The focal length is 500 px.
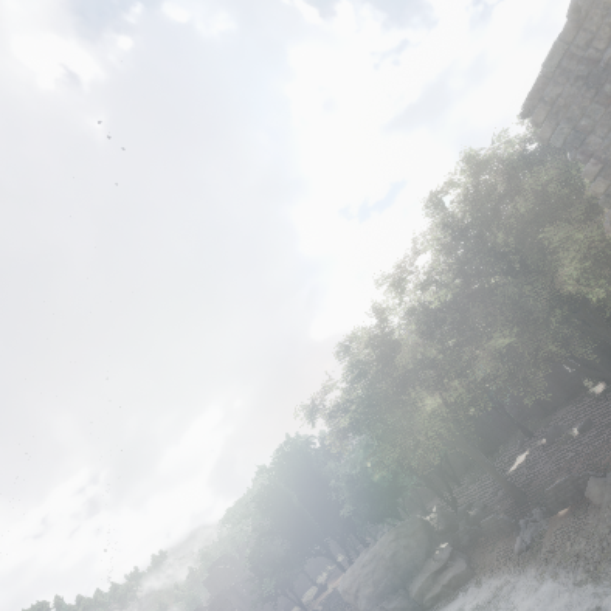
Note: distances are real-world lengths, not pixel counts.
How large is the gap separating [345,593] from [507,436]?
69.6 ft

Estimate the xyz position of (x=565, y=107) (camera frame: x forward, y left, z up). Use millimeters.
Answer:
(14397, -7191, 5546)

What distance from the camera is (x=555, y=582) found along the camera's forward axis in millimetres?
18778

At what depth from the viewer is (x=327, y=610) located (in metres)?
43.5

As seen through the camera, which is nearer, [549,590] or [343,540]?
[549,590]

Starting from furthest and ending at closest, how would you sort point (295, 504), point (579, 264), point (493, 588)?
point (295, 504)
point (493, 588)
point (579, 264)

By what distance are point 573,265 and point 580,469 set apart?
1057cm

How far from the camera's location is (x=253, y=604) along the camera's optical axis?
1858 inches

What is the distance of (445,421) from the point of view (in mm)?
24805

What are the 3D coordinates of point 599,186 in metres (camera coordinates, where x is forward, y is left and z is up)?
(14.88, -8.33, 3.42)

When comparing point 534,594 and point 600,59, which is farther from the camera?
point 534,594

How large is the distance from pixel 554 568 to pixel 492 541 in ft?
22.1

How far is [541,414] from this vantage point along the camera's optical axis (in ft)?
133

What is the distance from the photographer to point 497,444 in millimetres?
45522

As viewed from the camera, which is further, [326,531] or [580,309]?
[326,531]

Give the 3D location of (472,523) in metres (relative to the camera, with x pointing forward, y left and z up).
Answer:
(28.82, -9.13, -12.09)

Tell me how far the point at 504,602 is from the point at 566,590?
14.1 feet

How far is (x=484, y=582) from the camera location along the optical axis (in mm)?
24034

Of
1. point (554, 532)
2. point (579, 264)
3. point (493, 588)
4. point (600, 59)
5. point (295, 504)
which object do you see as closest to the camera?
point (600, 59)

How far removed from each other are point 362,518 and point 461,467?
18.4 m

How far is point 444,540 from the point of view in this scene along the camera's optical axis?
3023cm

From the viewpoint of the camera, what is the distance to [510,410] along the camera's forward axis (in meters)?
46.3

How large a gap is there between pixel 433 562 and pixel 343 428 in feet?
28.2
